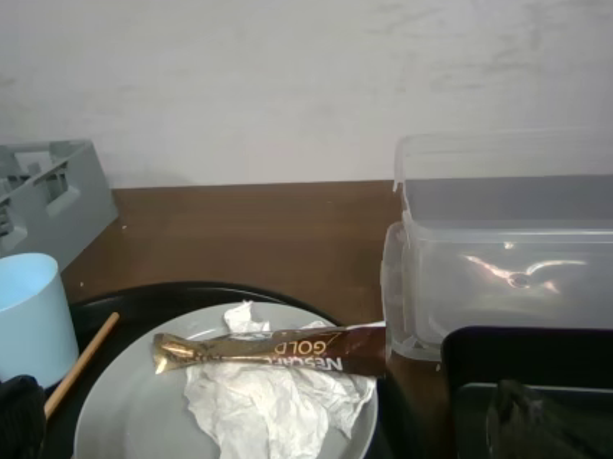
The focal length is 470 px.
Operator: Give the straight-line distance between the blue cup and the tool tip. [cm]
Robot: About 26.3 centimeters
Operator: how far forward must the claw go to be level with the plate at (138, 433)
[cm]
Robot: About 14.7 centimeters
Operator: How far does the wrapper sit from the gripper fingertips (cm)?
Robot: About 19.9 centimeters
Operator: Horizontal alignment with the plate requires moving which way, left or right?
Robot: Left
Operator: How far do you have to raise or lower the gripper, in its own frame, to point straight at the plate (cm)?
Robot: Down 17.3 centimeters
